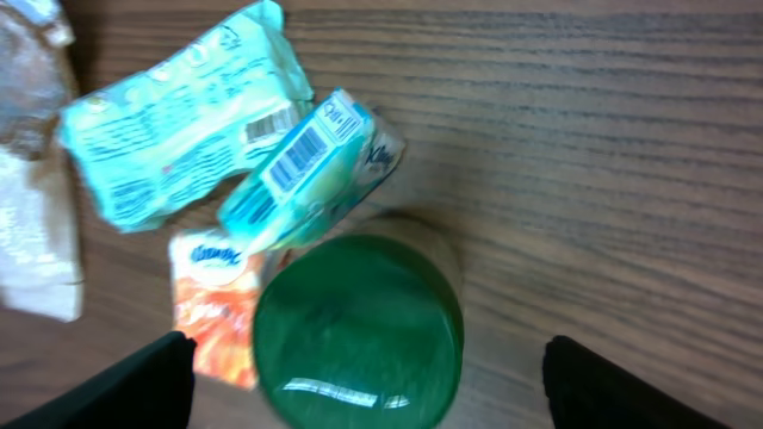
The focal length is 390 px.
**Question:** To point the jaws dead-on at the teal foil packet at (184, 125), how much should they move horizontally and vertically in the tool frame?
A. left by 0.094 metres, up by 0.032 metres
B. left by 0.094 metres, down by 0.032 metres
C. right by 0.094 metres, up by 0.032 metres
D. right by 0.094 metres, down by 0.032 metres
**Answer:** A

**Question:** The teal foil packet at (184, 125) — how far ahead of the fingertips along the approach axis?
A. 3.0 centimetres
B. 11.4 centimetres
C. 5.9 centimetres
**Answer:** B

